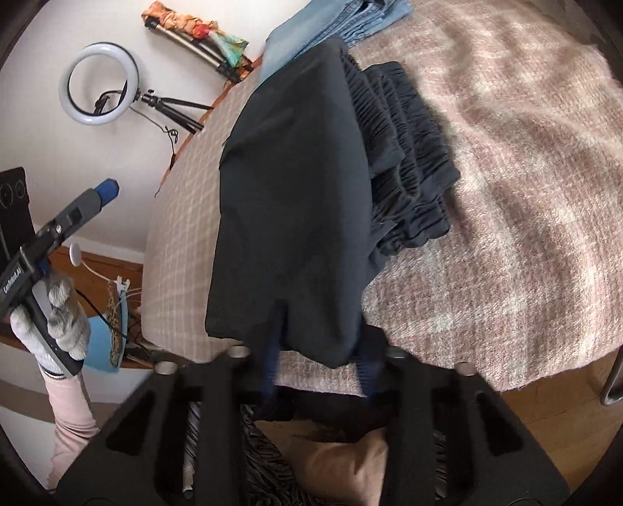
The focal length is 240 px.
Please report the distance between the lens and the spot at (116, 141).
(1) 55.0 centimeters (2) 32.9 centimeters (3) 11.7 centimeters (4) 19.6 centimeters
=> (1) 55.0 centimeters
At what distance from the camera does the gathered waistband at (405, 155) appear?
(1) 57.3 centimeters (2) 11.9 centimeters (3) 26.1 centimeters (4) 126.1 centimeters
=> (2) 11.9 centimeters
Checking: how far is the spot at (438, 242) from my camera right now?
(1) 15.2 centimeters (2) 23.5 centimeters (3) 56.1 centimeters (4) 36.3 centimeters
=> (1) 15.2 centimeters
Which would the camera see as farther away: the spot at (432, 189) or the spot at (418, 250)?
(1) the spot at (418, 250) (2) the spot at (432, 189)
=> (1) the spot at (418, 250)
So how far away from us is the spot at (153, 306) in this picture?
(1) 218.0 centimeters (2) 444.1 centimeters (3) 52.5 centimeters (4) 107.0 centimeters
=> (3) 52.5 centimeters
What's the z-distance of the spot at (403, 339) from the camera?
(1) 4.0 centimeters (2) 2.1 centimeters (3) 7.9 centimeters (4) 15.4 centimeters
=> (4) 15.4 centimeters
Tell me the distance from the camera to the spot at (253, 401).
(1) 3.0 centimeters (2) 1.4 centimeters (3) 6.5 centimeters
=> (3) 6.5 centimeters
